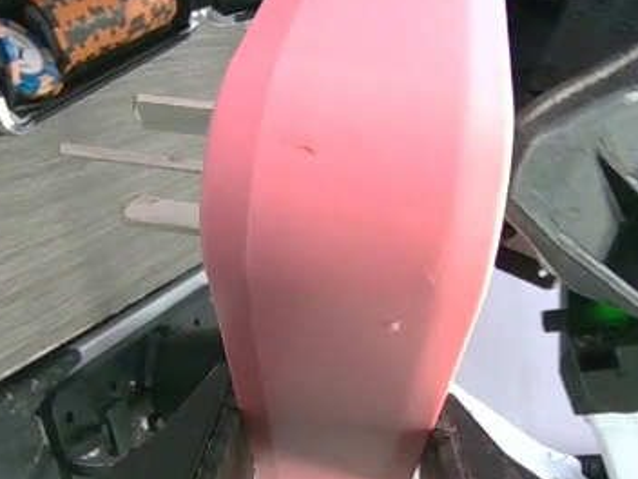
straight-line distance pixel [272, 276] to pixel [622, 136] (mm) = 117
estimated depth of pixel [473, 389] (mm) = 763
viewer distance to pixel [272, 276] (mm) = 94
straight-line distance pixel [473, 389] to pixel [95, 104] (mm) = 466
